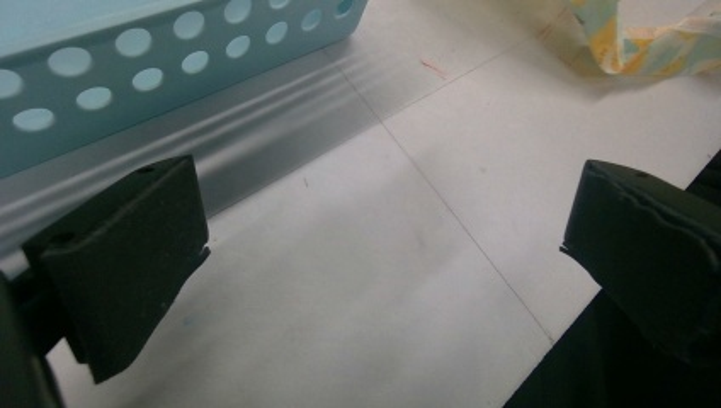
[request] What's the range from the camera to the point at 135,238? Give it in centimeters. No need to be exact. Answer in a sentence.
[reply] From where the picture was taken, the point at 135,238 is about 6 centimeters away.
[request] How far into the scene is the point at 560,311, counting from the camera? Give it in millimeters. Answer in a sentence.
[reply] The estimated depth of the point at 560,311 from the camera is 143 millimeters.
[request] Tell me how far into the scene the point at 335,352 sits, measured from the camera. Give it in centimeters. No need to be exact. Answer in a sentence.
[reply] Measured from the camera, the point at 335,352 is 12 centimeters away.
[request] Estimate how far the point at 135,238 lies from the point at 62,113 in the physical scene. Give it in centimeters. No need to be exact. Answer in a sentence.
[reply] The point at 62,113 and the point at 135,238 sit about 6 centimeters from each other.
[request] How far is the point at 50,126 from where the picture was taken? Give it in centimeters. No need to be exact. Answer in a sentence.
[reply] The point at 50,126 has a depth from the camera of 10 centimeters.
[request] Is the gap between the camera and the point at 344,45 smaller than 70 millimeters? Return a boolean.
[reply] False
